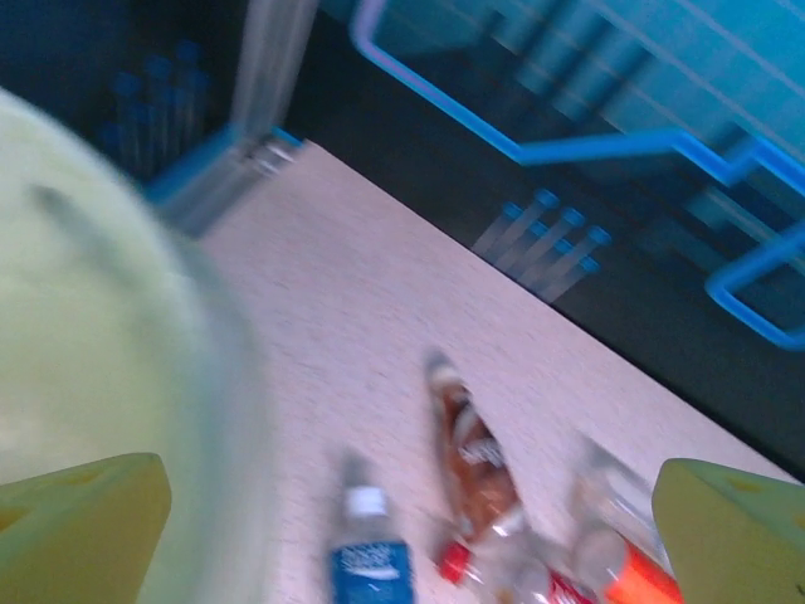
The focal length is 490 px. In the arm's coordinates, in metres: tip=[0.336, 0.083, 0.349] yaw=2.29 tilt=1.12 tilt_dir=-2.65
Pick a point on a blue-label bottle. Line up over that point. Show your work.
Blue-label bottle: at (369, 554)
Where the gripper would land: (208, 589)
Gap right in the picture ~ 0.098 m
Gap up in the picture ~ 0.023 m
Picture right, in the arm's axes = (cos(yaw), sin(yaw)) = (cos(2.29), sin(2.29)) = (-0.659, 0.752)
Picture up, in the arm's axes = (-sin(yaw), cos(yaw)) = (-0.752, -0.659)
Move = gap right * picture right + gap up * picture up = 0.098 * (-0.659, 0.752) + 0.023 * (-0.752, -0.659) = (-0.082, 0.059) m
Target = tip + move = (0.336, 0.083) + (-0.082, 0.059) = (0.254, 0.142) m
Distance to move = sqrt((-0.082)**2 + 0.059**2) = 0.101 m
Lined up before moving (within 0.02 m)? 0.101 >= 0.02, so no
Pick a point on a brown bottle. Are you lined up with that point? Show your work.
Brown bottle: at (472, 453)
Where the gripper would land: (208, 589)
Gap right in the picture ~ 0.193 m
Gap up in the picture ~ 0.109 m
Picture right, in the arm's axes = (cos(yaw), sin(yaw)) = (cos(2.29), sin(2.29)) = (-0.659, 0.752)
Picture up, in the arm's axes = (-sin(yaw), cos(yaw)) = (-0.752, -0.659)
Move = gap right * picture right + gap up * picture up = 0.193 * (-0.659, 0.752) + 0.109 * (-0.752, -0.659) = (-0.209, 0.073) m
Target = tip + move = (0.336, 0.083) + (-0.209, 0.073) = (0.127, 0.156) m
Distance to move = sqrt((-0.209)**2 + 0.073**2) = 0.221 m
Lined up (within 0.02 m)? 0.221 >= 0.02, so no
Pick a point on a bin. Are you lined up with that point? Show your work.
Bin: at (88, 327)
Where the gripper would land: (208, 589)
Gap right in the picture ~ -0.089 m
Gap up in the picture ~ 0.081 m
Picture right, in the arm's axes = (cos(yaw), sin(yaw)) = (cos(2.29), sin(2.29)) = (-0.659, 0.752)
Picture up, in the arm's axes = (-sin(yaw), cos(yaw)) = (-0.752, -0.659)
Move = gap right * picture right + gap up * picture up = -0.089 * (-0.659, 0.752) + 0.081 * (-0.752, -0.659) = (-0.002, -0.120) m
Target = tip + move = (0.336, 0.083) + (-0.002, -0.120) = (0.334, -0.037) m
Distance to move = sqrt((-0.002)**2 + (-0.120)**2) = 0.120 m
Lined up (within 0.02 m)? 0.120 >= 0.02, so no
